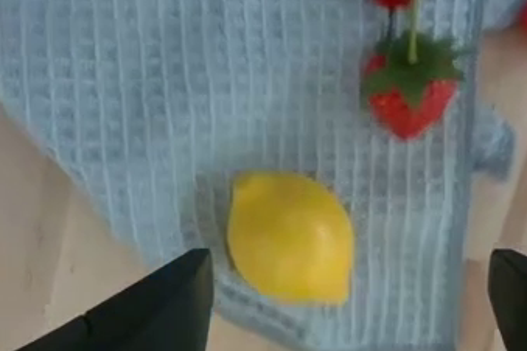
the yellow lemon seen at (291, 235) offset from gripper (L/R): left: 0.019 m
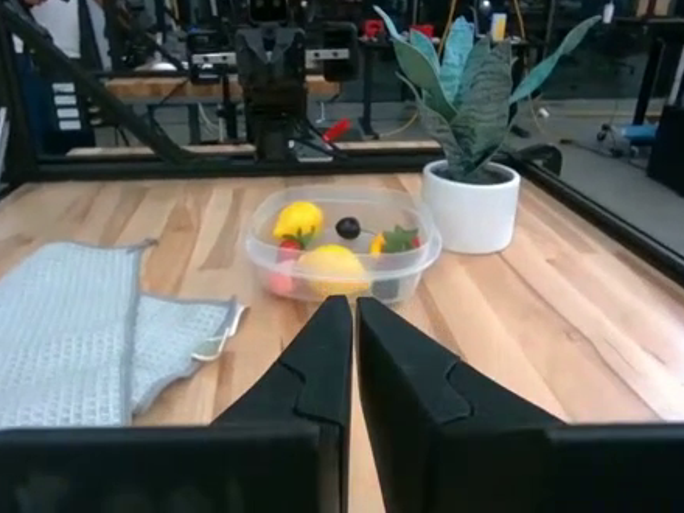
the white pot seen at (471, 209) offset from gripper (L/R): right: 0.138 m
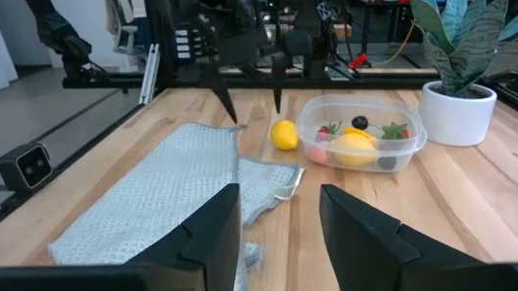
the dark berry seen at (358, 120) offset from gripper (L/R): right: 0.145 m
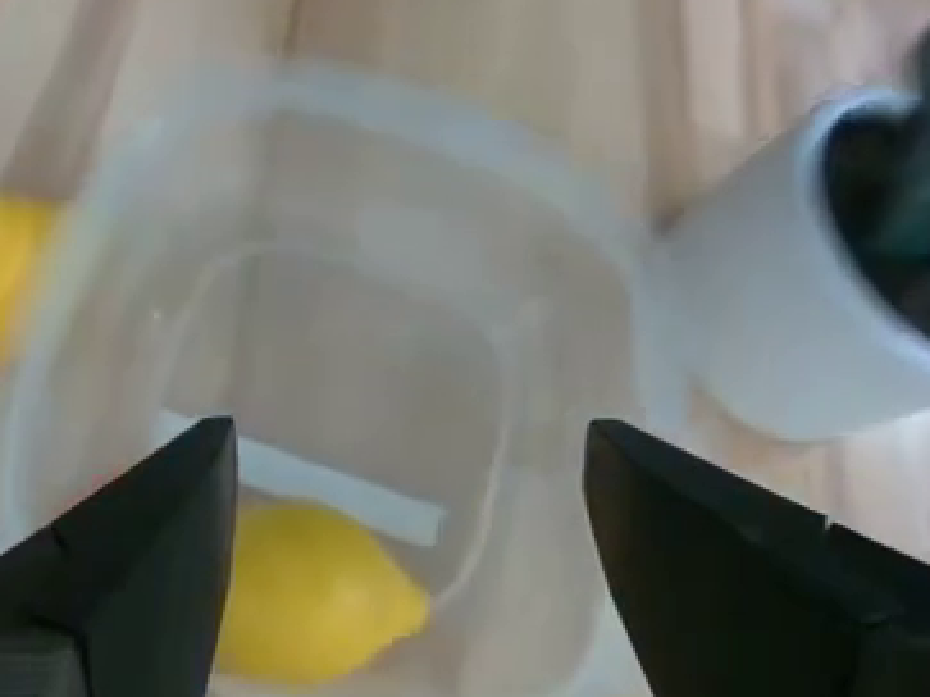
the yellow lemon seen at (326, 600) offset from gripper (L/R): left: 0.017 m
